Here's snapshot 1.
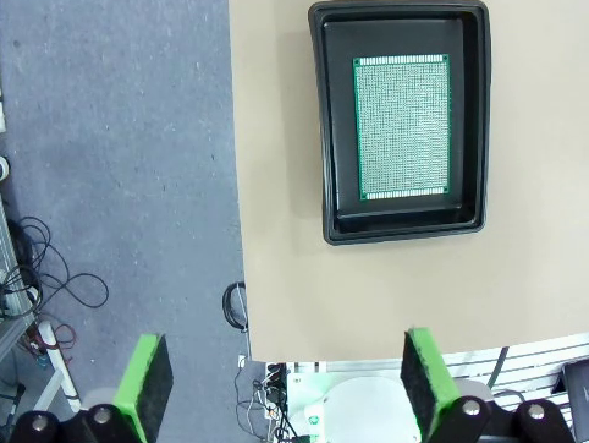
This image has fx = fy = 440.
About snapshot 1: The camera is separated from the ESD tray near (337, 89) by 33.9 cm.
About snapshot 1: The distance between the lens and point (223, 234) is 135.3 cm.
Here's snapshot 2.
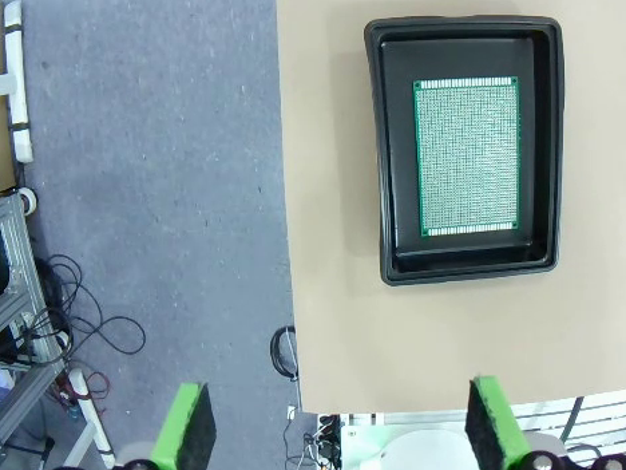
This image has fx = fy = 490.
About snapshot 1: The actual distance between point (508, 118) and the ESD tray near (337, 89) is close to 15.6 cm.
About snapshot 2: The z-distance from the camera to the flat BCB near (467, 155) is 34.7 cm.
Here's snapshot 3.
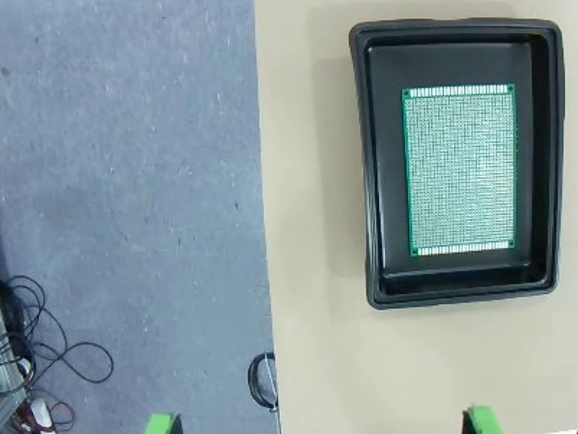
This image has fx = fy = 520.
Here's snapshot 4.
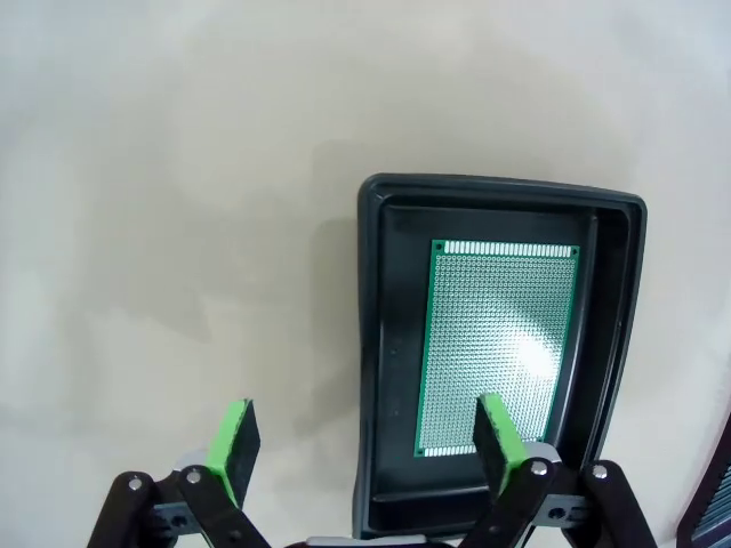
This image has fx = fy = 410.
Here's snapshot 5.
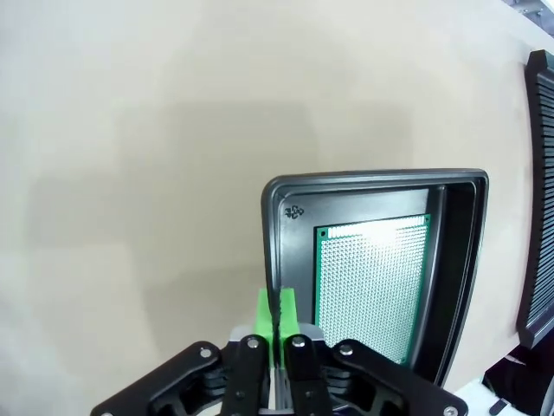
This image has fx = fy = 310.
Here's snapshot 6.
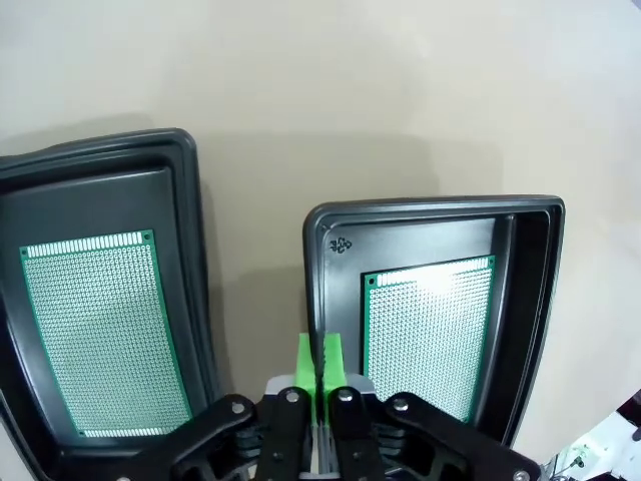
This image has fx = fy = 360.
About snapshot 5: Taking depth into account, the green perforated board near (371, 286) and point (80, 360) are 23.1 cm apart.
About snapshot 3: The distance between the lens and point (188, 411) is 148.3 cm.
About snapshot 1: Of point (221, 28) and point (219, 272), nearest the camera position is point (221, 28).
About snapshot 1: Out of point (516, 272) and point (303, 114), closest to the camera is point (303, 114).
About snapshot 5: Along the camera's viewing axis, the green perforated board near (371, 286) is 16.7 cm out.
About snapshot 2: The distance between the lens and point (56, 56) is 117.5 cm.
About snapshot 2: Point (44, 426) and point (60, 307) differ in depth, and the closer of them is point (60, 307).
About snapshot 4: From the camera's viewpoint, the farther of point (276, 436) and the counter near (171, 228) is point (276, 436).
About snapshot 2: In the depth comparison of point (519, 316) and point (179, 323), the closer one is point (519, 316).
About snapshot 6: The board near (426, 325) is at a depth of 16.6 cm.
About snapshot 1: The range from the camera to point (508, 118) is 34.9 cm.
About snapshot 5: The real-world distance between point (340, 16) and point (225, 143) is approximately 15.1 cm.
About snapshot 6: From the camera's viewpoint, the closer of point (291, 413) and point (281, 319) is point (291, 413).
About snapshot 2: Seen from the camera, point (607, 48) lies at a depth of 30.9 cm.
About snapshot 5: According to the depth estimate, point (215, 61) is 20.3 cm from the camera.
